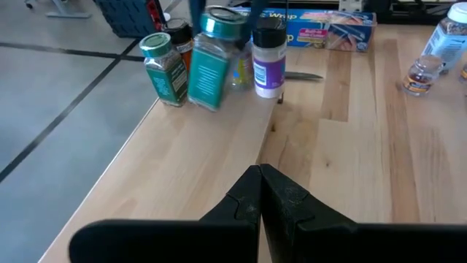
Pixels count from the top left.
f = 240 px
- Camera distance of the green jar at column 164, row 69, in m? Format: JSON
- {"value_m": 0.330}
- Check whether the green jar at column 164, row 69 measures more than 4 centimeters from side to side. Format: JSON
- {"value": true}
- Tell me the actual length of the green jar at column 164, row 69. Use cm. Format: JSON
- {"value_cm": 10.9}
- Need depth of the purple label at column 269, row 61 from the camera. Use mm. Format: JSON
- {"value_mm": 321}
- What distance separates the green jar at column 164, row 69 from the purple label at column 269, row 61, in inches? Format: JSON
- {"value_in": 5.8}
